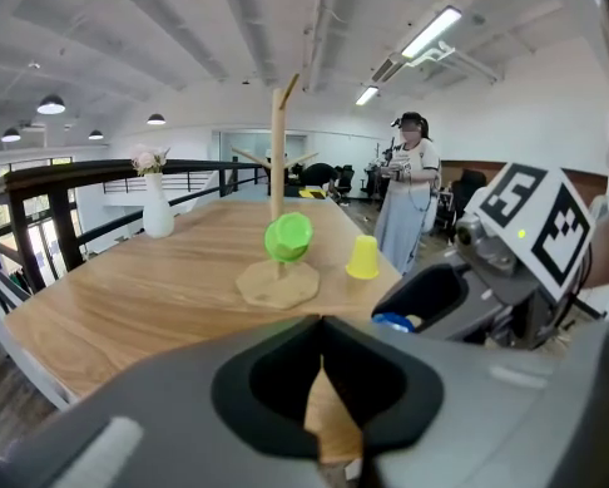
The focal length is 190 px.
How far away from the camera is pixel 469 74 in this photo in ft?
5.319

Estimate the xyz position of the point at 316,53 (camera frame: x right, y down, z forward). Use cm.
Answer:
(17.3, -370.8, 261.5)

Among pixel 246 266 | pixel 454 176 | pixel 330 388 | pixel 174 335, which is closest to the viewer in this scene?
pixel 330 388

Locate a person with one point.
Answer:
(410,190)

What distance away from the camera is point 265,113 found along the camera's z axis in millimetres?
5072

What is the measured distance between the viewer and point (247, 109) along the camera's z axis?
4.990 meters

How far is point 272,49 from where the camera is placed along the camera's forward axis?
2913 mm

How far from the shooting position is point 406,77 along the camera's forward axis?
283.5cm

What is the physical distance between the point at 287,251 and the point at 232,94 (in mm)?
6841

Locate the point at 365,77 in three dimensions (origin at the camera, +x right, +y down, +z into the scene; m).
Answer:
(1.495, -4.183, 3.537)

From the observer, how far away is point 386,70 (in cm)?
230.7

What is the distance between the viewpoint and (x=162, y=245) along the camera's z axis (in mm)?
498

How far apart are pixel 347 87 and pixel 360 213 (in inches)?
146.98

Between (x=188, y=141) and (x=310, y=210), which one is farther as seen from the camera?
(x=188, y=141)

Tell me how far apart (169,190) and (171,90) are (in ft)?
11.207

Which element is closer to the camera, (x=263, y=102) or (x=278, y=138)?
(x=278, y=138)

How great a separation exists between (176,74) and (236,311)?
22.750ft

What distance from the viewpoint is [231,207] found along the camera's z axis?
0.989 metres
